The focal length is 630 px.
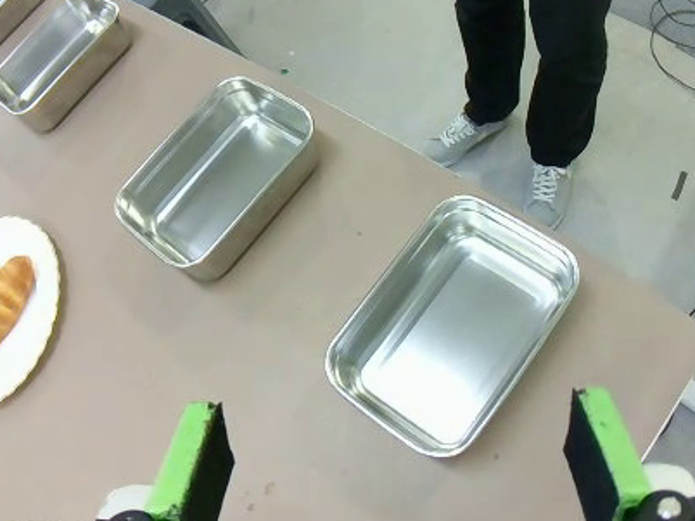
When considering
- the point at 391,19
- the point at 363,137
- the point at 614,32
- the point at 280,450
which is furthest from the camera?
the point at 391,19

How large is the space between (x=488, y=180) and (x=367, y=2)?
2.599 ft

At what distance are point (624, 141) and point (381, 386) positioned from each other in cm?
130.1

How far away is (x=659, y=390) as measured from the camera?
1.459ft

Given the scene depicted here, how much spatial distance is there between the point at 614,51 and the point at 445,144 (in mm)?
615

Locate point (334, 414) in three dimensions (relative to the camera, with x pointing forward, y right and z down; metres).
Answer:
(0.496, -0.011, 0.125)

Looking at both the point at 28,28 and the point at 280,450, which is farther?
the point at 28,28

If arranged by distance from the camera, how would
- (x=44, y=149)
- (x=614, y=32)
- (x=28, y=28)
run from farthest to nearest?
(x=614, y=32) → (x=28, y=28) → (x=44, y=149)

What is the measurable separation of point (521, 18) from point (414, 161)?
0.864 metres

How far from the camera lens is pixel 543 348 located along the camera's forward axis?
48.0 centimetres

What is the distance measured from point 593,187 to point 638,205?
0.124 meters

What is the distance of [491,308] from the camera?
50.3 centimetres

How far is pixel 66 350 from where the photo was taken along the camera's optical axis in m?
0.576

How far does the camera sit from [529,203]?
4.778ft

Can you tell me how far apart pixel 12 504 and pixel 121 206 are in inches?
12.49

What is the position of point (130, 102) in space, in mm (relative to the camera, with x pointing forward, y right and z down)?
(688, -256, -183)

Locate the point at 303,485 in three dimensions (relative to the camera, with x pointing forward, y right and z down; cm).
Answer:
(47.8, -3.6, 18.0)

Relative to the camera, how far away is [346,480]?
0.472m

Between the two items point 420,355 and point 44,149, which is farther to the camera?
point 44,149

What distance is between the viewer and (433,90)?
1.725 meters

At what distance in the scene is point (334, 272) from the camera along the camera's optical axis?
21.46 inches

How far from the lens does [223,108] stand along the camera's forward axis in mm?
602

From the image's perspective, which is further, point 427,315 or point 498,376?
point 427,315
